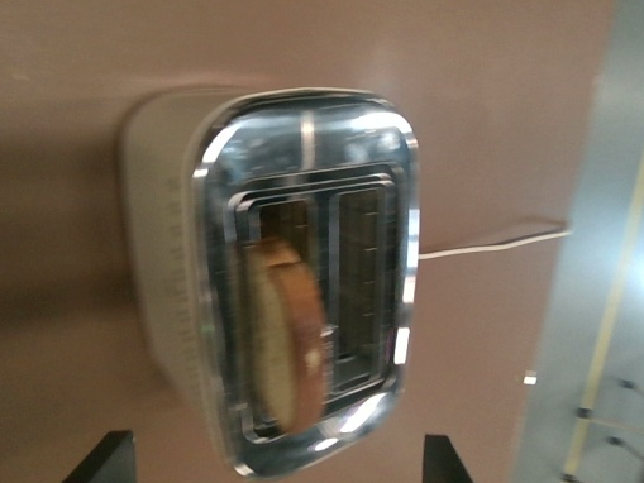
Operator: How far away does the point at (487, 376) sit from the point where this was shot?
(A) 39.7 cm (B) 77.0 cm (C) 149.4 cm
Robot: (B) 77.0 cm
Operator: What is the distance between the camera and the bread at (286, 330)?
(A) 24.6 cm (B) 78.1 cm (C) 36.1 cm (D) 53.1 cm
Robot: (A) 24.6 cm
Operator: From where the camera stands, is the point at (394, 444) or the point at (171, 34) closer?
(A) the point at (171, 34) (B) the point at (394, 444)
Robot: (A) the point at (171, 34)
